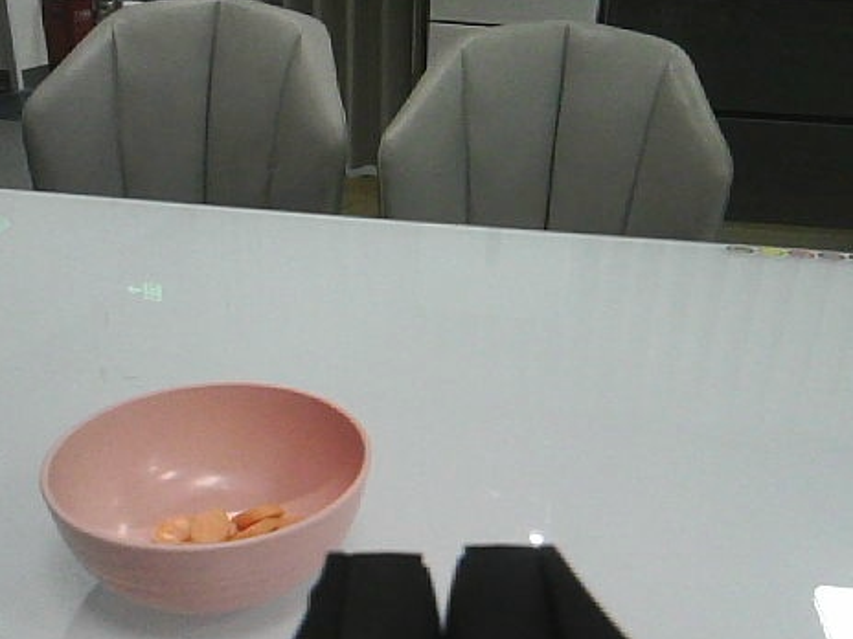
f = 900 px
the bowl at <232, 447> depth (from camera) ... 44.2 centimetres
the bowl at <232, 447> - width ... 11.9 centimetres
